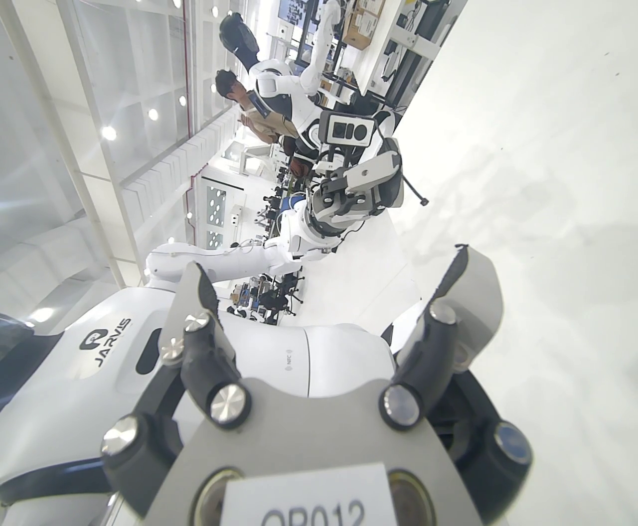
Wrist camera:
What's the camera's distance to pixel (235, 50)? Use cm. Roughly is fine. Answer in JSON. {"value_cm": 138}
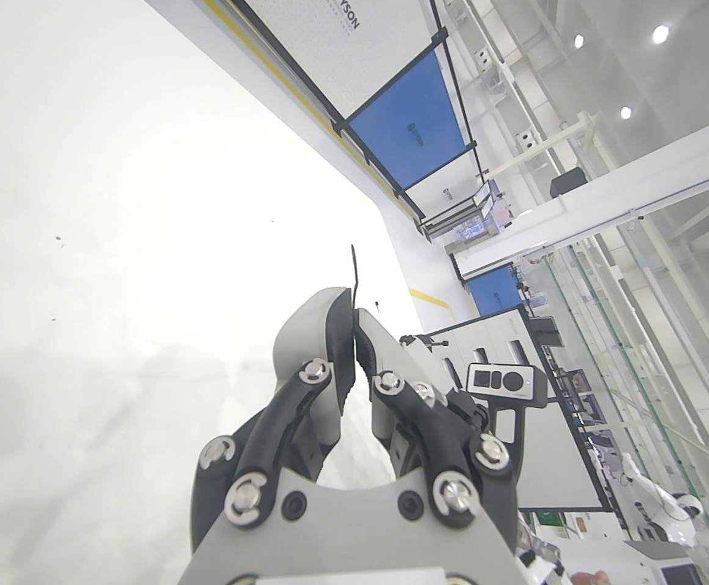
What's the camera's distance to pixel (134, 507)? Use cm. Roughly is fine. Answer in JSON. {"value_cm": 14}
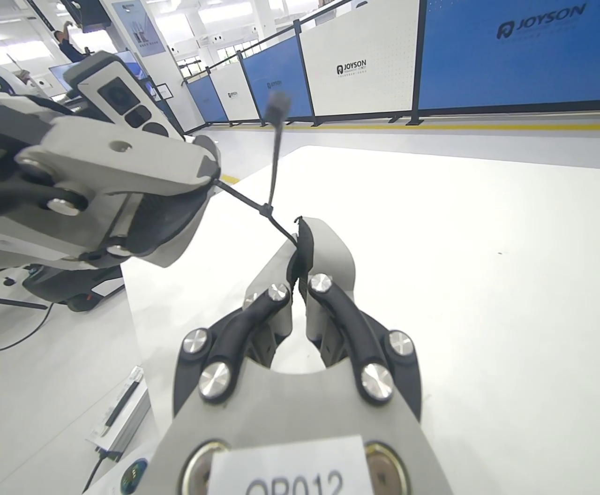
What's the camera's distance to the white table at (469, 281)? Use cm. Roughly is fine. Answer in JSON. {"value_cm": 22}
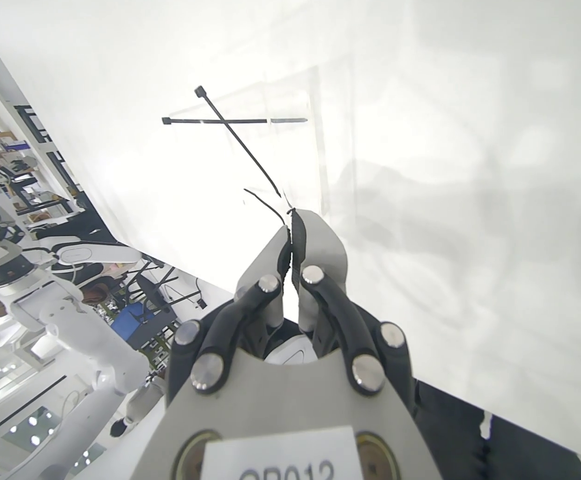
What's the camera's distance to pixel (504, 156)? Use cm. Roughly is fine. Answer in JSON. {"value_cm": 9}
